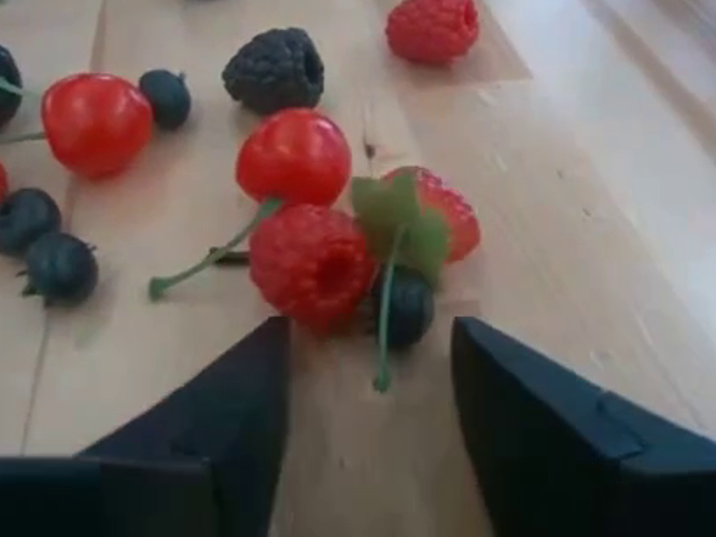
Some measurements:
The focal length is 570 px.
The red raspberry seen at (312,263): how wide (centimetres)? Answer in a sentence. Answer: The real-world width of the red raspberry seen at (312,263) is close to 2.5 centimetres.
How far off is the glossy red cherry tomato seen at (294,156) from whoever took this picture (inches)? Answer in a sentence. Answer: The distance between the lens and the glossy red cherry tomato seen at (294,156) is 4.8 inches.
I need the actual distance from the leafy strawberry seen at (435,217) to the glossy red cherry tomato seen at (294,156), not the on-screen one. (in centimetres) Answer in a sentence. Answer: The distance of the leafy strawberry seen at (435,217) from the glossy red cherry tomato seen at (294,156) is about 3.3 centimetres.
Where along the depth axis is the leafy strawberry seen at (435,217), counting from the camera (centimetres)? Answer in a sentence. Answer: The leafy strawberry seen at (435,217) is at a depth of 10.8 centimetres.
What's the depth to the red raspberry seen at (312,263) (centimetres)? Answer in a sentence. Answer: From the lens, the red raspberry seen at (312,263) is about 10.4 centimetres away.
